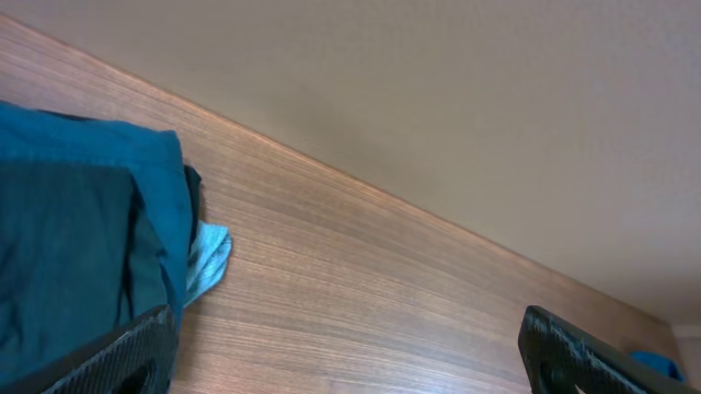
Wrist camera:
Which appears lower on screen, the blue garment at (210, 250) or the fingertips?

The fingertips.

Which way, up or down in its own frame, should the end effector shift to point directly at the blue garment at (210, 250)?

down

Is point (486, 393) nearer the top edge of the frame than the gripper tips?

No.

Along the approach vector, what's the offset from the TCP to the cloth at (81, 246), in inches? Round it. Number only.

5

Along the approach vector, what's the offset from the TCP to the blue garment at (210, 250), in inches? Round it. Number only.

9

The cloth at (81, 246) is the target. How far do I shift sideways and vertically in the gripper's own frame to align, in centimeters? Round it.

18 to the left, 6 down

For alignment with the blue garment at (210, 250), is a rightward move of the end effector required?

No.

